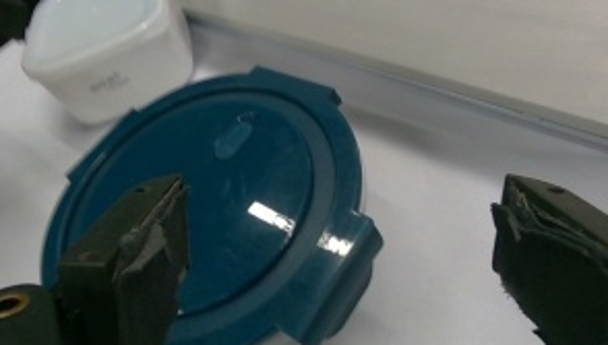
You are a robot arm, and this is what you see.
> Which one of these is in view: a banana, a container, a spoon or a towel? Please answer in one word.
Container
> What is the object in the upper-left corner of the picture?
A small white container
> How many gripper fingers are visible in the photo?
Two gripper fingers are visible.
> What's the 3D distance the latch at pixel (x=336, y=288) to the container at pixel (x=218, y=209) (centimetres)? Just the number.
5.9
